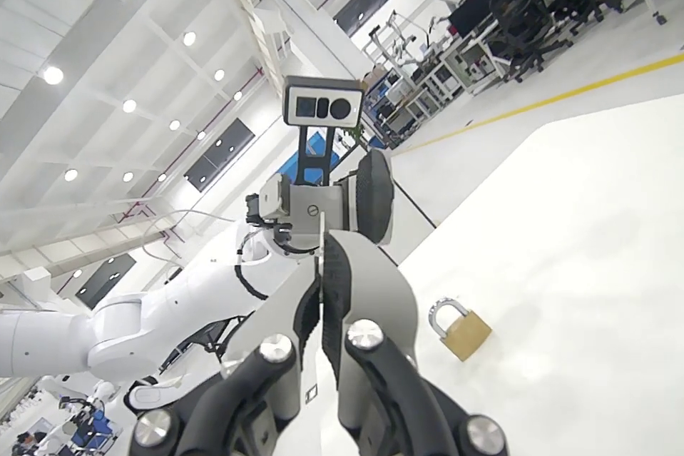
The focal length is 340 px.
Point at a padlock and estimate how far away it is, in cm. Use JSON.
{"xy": [463, 330], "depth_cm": 33.6}
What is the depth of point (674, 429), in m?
0.17
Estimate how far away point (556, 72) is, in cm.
294.6
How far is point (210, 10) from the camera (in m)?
4.22
